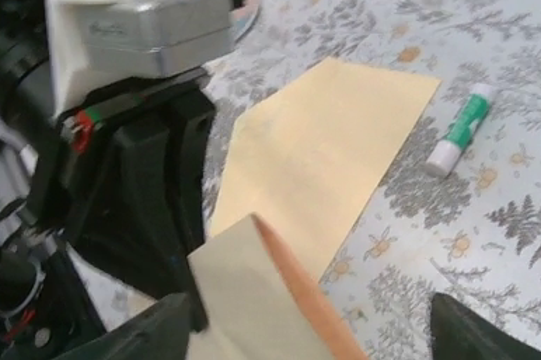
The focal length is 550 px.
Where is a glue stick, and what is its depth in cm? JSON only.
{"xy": [447, 151], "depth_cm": 42.4}
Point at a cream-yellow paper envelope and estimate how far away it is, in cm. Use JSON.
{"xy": [314, 150], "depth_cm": 50.9}
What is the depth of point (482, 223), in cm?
40.1
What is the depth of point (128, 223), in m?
0.261
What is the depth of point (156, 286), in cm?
28.0
